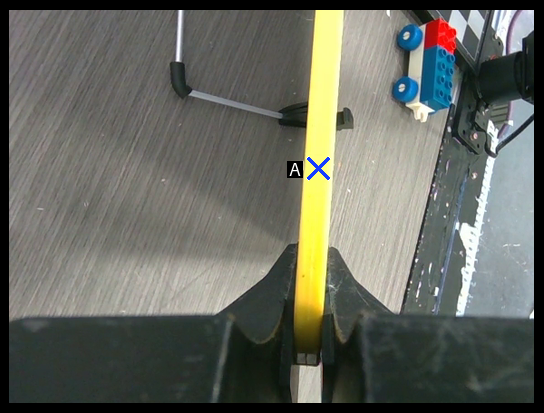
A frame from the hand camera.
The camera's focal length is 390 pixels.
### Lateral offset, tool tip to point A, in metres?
right 0.003 m

